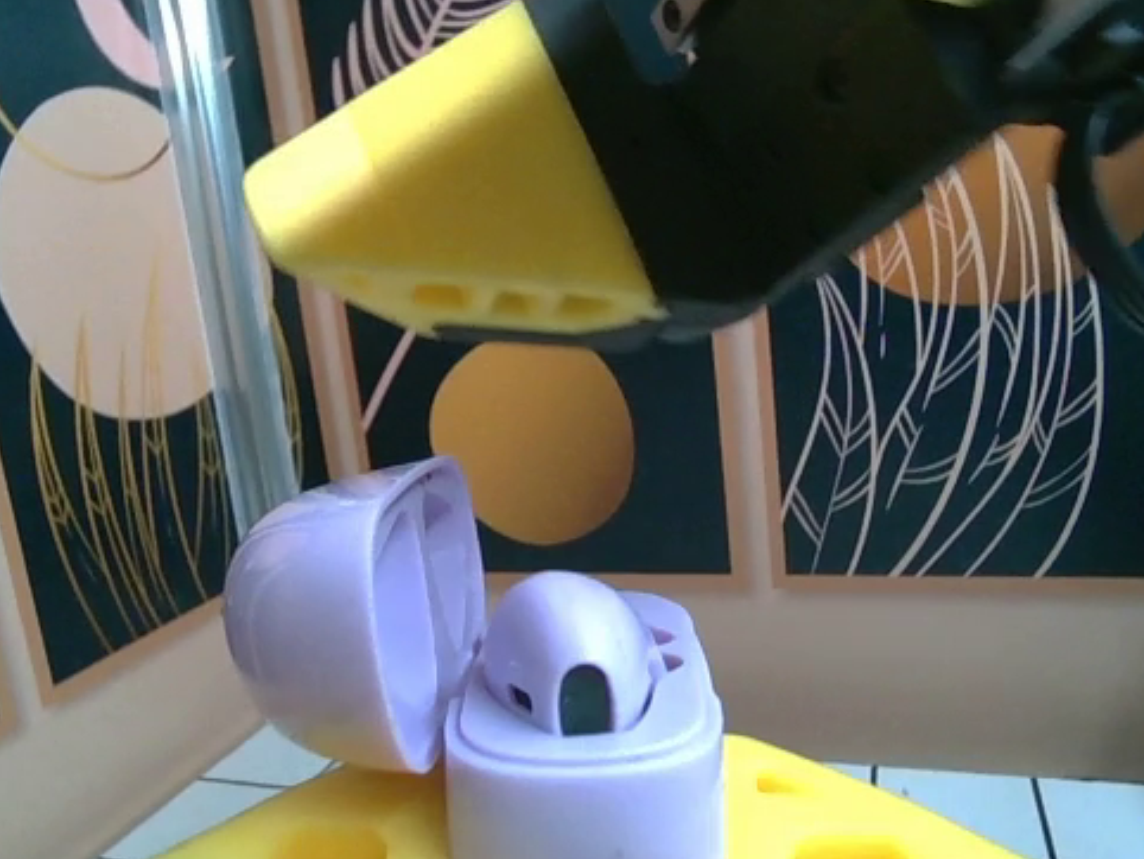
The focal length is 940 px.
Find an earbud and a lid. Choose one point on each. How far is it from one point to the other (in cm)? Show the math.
Earbud: pixel (573, 660), depth ~ 6.7 cm
Lid: pixel (357, 584), depth ~ 7.0 cm
Gap in the image plane ~ 1.7 cm
Depth gap = 7.0 - 6.7 = 0.3 cm
Straight-line distance = sqrt(gap in the image plane**2 + depth gap**2) = sqrt(1.7**2 + 0.3**2) = 1.7 cm
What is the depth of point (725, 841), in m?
0.07
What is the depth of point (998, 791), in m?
0.60
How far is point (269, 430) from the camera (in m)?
0.82
